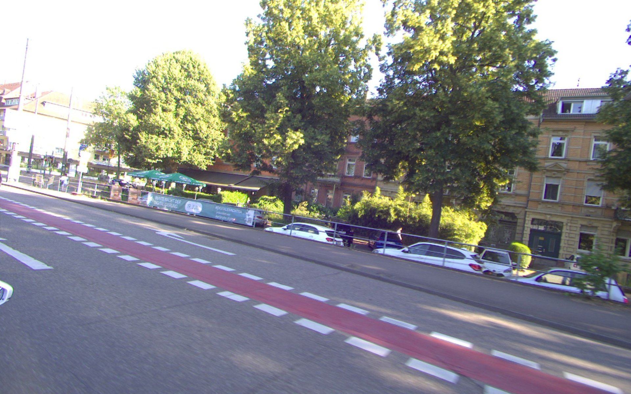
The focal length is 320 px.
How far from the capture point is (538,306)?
6891mm

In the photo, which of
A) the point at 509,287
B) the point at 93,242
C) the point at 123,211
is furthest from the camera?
the point at 123,211

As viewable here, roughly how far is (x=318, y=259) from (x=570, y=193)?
26.7 metres

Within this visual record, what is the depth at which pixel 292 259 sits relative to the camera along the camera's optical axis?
9.13 m

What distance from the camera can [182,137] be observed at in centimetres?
3938

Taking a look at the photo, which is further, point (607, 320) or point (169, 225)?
point (169, 225)

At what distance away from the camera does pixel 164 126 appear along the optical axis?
36434 millimetres

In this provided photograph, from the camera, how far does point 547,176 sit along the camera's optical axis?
2705 centimetres

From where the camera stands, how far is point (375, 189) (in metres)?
34.1

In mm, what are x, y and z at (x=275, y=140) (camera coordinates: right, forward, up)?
(-2346, 18212, 3552)

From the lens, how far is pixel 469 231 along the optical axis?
23.6m

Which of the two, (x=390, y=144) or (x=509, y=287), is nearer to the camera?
(x=509, y=287)

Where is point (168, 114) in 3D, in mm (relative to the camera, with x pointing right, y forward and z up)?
(-17077, 37212, 10129)

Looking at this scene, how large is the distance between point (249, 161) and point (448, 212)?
19.6m

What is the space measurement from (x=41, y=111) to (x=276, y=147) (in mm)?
70889

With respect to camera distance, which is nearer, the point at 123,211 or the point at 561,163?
the point at 123,211

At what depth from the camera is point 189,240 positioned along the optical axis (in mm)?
10050

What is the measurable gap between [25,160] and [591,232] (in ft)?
287

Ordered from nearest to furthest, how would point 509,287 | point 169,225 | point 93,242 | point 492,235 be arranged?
1. point 93,242
2. point 509,287
3. point 169,225
4. point 492,235

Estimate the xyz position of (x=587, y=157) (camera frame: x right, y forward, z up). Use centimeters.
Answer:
(2157, 2582, 371)

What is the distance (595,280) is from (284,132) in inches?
596

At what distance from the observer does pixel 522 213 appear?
91.0 feet

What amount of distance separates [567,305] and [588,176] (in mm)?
24701
